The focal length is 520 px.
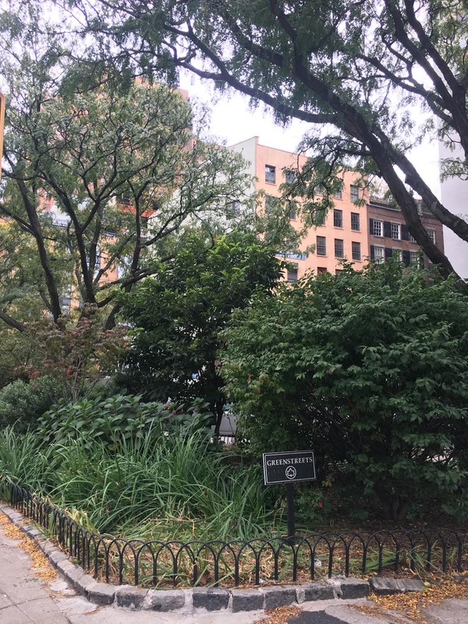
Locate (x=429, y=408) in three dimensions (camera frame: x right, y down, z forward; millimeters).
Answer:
(1737, 856, 4637)

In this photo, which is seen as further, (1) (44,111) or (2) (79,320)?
(1) (44,111)

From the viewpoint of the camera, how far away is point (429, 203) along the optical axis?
8625mm

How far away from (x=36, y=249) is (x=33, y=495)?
51.2 ft

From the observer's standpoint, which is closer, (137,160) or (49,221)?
(137,160)

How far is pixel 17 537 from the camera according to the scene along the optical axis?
570 cm

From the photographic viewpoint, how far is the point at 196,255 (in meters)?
9.79

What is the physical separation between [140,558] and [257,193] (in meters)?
15.1

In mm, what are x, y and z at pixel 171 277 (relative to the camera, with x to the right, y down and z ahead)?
(-1162, -642, 9648)

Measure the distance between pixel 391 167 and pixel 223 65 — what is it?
3.25 meters

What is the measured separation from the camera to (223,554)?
14.8ft

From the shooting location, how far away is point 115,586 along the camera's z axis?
13.4 ft

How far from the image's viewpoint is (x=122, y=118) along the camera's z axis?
43.1 ft

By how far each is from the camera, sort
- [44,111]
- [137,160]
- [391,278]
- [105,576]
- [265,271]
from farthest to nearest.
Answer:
[137,160] → [44,111] → [265,271] → [391,278] → [105,576]

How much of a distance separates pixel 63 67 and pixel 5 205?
7490mm

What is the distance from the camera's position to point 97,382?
9.84 metres

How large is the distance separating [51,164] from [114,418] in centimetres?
818

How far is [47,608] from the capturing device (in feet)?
13.0

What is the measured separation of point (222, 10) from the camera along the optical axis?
26.6ft

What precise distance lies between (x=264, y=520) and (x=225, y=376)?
5.44ft

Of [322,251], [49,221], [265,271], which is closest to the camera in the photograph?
[265,271]

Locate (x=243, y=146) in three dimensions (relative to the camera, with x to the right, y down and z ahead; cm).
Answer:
(100, -1706, 5369)

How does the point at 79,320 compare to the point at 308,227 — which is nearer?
the point at 79,320
